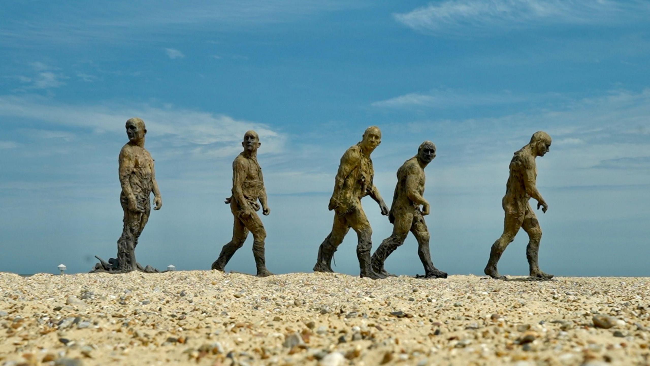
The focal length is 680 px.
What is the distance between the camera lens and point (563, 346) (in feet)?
19.6

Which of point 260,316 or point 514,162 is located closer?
point 260,316

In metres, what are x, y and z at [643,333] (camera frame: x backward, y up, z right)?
(-6.79, -1.50, 3.19)

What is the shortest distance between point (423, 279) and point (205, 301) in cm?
596

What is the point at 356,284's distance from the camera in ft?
41.9

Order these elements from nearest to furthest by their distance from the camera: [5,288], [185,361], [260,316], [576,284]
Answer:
[185,361], [260,316], [5,288], [576,284]

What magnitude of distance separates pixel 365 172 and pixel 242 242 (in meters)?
3.30

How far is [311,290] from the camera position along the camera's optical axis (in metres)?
11.5

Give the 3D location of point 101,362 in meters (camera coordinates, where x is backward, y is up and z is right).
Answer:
(-6.27, -1.66, -2.07)

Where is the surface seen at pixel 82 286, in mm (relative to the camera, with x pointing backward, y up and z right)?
(-11953, -1825, -4280)

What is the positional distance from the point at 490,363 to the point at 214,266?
34.9 ft

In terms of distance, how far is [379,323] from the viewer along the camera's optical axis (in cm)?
765

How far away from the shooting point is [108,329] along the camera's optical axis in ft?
24.8

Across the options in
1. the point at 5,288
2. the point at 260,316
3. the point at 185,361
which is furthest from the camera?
the point at 5,288

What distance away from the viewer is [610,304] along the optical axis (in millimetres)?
9984

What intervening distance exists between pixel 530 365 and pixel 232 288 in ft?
23.5

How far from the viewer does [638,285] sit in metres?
14.1

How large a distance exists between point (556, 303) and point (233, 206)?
7608 mm

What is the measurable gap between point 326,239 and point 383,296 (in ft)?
16.1

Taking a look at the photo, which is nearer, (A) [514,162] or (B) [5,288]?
(B) [5,288]

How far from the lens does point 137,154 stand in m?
15.5

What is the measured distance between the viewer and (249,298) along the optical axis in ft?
34.0

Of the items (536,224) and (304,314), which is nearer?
(304,314)
